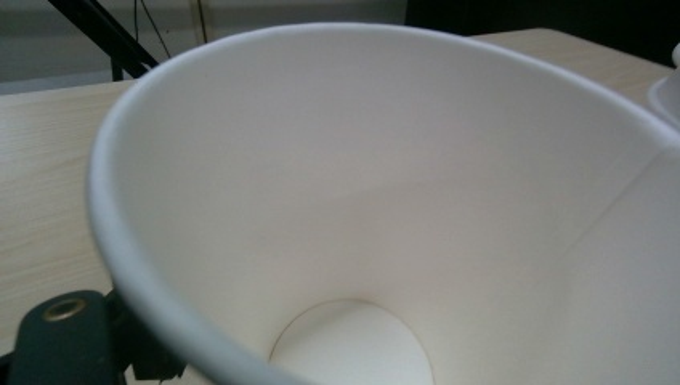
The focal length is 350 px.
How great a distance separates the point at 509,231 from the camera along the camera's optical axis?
92 millimetres

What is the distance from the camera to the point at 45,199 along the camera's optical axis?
0.597ft

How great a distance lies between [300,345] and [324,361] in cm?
1.2

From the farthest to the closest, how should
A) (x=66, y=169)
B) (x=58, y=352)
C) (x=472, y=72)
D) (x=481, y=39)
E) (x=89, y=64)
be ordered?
(x=89, y=64) > (x=481, y=39) > (x=66, y=169) > (x=472, y=72) > (x=58, y=352)

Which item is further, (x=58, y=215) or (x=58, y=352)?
(x=58, y=215)

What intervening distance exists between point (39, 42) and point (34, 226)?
51.55 inches

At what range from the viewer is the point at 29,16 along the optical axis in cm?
104.3

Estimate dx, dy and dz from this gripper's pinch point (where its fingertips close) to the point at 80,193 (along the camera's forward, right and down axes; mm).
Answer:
(74, -150, -7)

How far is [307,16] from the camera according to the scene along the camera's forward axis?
5.008 feet

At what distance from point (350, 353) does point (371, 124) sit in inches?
3.45

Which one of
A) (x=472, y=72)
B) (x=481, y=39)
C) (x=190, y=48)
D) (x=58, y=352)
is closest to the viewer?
(x=58, y=352)

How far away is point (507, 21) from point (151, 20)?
1.206 meters

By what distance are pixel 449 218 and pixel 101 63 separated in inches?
57.94

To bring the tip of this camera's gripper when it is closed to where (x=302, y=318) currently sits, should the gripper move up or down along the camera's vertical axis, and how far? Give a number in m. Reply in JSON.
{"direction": "down", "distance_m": 0.039}

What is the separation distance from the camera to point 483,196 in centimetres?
9.5

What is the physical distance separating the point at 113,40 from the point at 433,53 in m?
0.478

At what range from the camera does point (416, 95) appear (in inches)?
3.67

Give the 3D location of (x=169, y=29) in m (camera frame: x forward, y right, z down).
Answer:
(1.265, -0.627, -0.597)

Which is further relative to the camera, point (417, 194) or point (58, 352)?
point (417, 194)

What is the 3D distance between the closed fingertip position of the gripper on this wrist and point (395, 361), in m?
0.051

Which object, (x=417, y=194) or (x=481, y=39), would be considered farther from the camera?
(x=481, y=39)

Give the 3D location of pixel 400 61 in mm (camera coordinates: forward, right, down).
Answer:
(91, 16, -34)

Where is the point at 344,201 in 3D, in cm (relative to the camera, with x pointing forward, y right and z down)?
(10.6, 0.1, 0.3)

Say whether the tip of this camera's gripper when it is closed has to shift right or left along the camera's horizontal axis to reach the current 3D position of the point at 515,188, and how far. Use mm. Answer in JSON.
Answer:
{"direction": "right", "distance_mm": 36}

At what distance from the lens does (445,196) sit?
0.100 metres

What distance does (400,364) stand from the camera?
118 millimetres

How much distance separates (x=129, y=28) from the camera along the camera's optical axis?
3.869 ft
